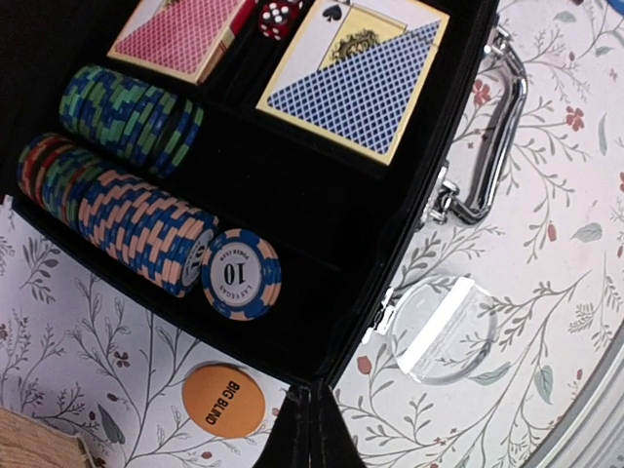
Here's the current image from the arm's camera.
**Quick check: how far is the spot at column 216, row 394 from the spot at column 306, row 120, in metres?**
0.15 m

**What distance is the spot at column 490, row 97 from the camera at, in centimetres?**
16 cm

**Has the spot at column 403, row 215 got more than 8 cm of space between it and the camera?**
Yes

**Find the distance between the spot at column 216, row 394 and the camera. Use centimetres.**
17 cm

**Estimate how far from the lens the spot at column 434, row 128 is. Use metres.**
0.12 m

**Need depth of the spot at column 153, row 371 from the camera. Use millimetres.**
170 mm

